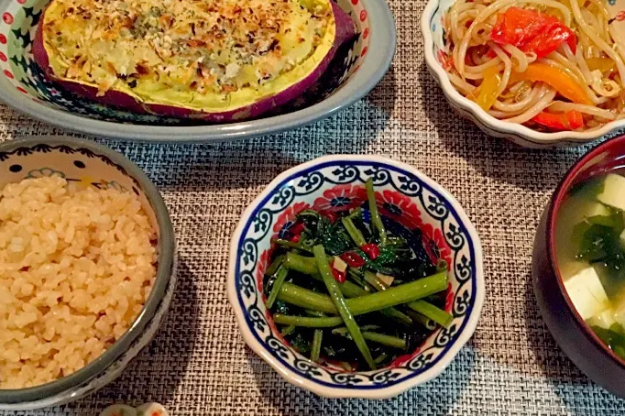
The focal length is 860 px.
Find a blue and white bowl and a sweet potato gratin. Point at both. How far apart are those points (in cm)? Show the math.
Blue and white bowl: pixel (343, 195), depth ≈ 39.4 cm
Sweet potato gratin: pixel (187, 43), depth ≈ 43.3 cm
Difference in the image plane ≈ 10.9 cm
Depth difference = 43.3 − 39.4 = 3.9 cm
Distance = √(difference in the image plane² + depth difference²) = √(10.9² + 3.9²) = 11.6 cm
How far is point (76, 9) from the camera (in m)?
0.44
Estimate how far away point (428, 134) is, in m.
0.45
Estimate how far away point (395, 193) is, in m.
0.39
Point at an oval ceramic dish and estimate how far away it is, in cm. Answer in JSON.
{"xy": [101, 120], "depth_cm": 42.2}
